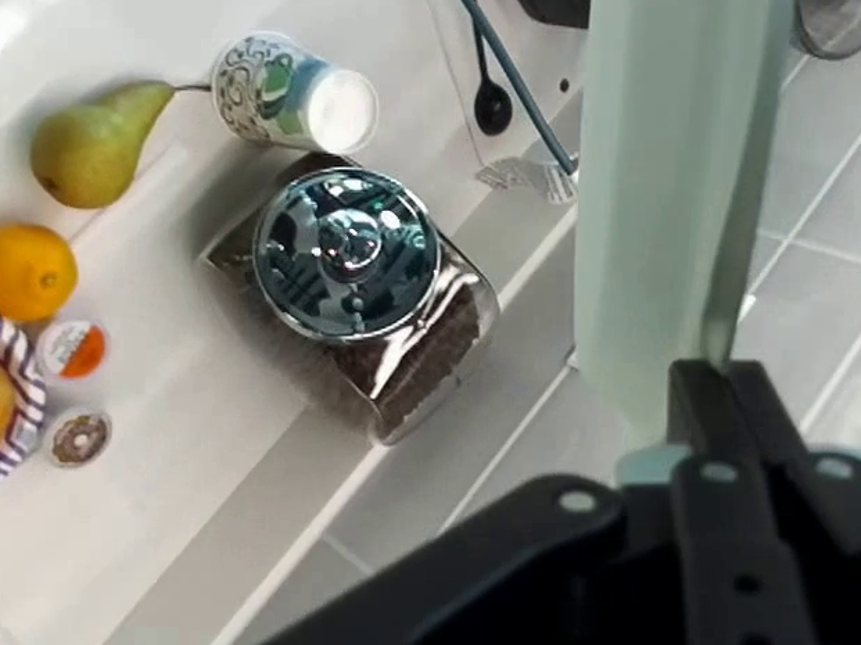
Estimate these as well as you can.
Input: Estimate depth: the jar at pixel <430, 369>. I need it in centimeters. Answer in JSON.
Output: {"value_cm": 76.0}
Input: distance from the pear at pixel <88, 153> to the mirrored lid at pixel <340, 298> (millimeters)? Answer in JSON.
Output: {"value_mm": 188}
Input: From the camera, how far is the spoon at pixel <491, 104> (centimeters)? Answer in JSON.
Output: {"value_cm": 95.6}
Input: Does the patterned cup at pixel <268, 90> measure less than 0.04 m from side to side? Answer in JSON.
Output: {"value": false}
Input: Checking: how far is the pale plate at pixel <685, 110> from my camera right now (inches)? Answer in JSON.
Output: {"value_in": 6.3}
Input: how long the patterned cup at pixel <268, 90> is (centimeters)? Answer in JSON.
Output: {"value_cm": 13.5}
